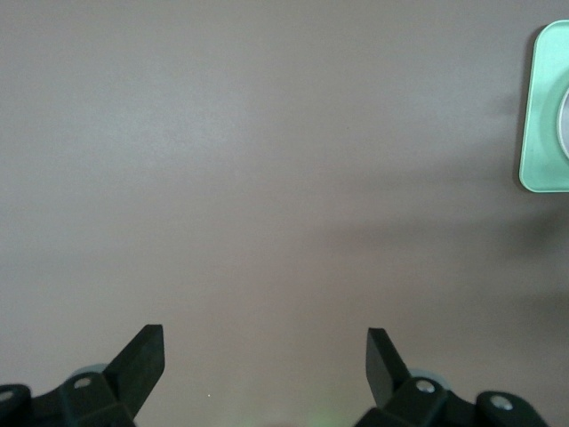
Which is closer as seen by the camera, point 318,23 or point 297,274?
point 318,23

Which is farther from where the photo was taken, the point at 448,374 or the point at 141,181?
the point at 448,374

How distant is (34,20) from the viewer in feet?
1.764

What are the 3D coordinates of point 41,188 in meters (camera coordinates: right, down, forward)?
(-0.422, -0.050, 0.586)

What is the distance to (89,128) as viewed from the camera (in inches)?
22.36

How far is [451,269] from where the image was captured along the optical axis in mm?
613

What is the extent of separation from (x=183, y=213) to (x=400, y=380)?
531 mm

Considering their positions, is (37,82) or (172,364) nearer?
(37,82)

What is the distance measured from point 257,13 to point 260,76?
0.310 feet

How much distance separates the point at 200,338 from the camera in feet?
2.092

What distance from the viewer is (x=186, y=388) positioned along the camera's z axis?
65.7cm

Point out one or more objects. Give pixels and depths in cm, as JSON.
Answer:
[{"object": "tray", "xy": [544, 116], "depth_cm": 56.2}]

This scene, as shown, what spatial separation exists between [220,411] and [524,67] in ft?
2.669

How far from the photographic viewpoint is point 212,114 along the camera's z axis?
56.4 cm

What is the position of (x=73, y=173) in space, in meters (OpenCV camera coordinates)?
(-0.364, -0.074, 0.582)

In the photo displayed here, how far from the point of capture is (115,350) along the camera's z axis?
0.642 metres

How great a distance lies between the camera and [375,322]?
0.631 meters

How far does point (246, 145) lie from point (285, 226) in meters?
0.152
